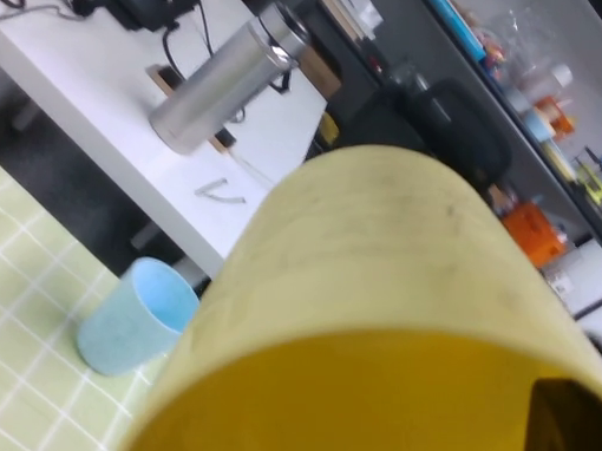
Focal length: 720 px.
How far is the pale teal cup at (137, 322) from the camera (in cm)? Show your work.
Physical span ≈ 14.3 cm
Endpoints: (96, 371), (179, 274)
Apparent span = sqrt((179 - 96)^2 + (371 - 274)^2) = 128 px
Distance from the camera = focal length * physical span / apparent span = 720 * 14.3 / 128 = 80.4 cm
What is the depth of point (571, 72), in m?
2.967
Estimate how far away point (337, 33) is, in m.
2.752
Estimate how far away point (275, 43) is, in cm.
107.5
